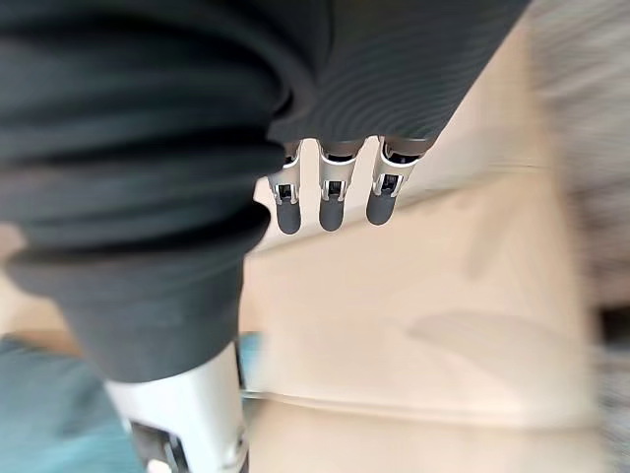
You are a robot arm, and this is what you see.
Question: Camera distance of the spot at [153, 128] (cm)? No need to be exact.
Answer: 4cm

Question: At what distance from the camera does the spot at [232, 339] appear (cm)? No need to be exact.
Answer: 7cm

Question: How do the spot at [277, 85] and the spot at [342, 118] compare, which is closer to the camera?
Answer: the spot at [277, 85]

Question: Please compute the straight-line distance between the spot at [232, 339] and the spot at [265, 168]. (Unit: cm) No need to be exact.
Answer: 4cm

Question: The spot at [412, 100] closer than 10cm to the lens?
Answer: yes

